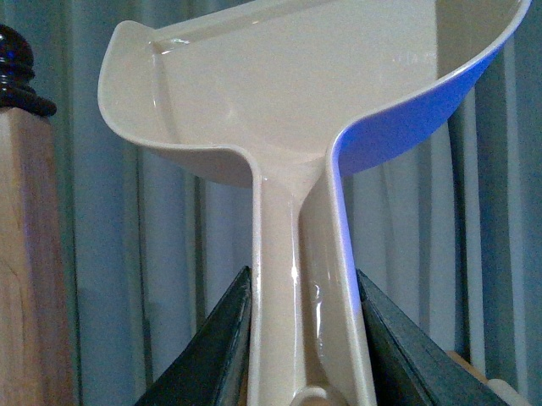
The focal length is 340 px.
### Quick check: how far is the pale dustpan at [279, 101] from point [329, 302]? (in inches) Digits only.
5.9

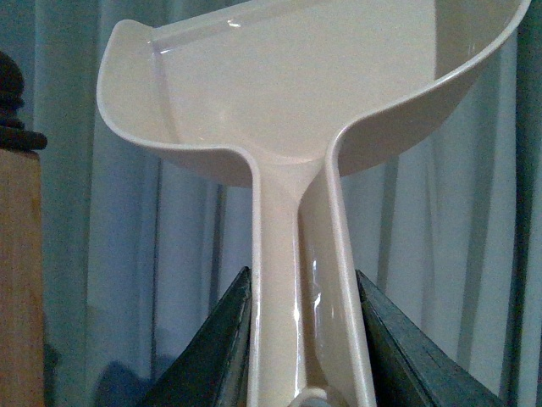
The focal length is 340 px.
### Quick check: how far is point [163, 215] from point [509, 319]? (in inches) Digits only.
29.9

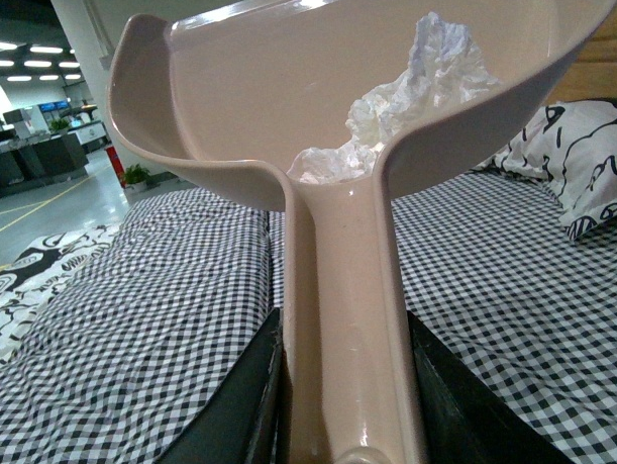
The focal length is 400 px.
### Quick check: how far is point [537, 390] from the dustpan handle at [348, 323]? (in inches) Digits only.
20.2

